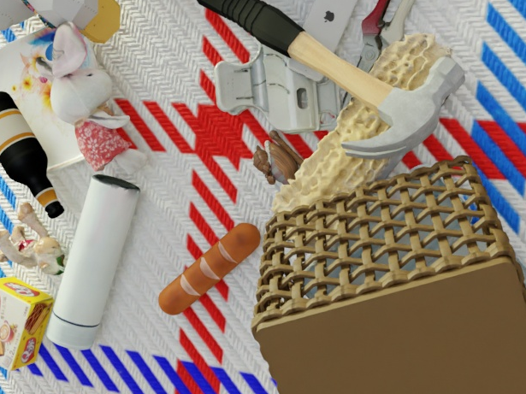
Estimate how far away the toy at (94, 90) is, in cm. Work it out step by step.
Edge pixels: (54, 31), (143, 166)
Real size across the line of sight ≈ 20.1 cm
Apparent size = √((143 - 54)² + (166 - 31)²) = 162 px
Focal length ≈ 780 px
Depth = focal length × real size / apparent size = 780 × 20.1 / 162 = 96.8 cm
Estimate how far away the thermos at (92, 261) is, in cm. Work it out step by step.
Edge pixels: (119, 178), (66, 348)
Real size across the line of sight ≈ 23.5 cm
Apparent size = √((119 - 66)² + (348 - 178)²) = 178 px
Depth = focal length × real size / apparent size = 780 × 23.5 / 178 = 103.0 cm
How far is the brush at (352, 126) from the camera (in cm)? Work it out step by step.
Edge pixels: (426, 33), (290, 211)
Real size across the line of sight ≈ 24.7 cm
Apparent size = √((426 - 290)² + (211 - 33)²) = 224 px
Depth = focal length × real size / apparent size = 780 × 24.7 / 224 = 86.0 cm
